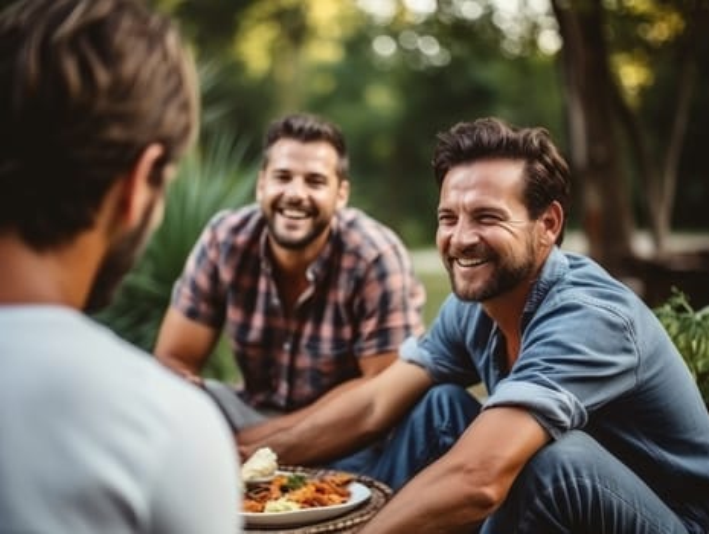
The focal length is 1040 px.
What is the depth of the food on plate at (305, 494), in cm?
263.9
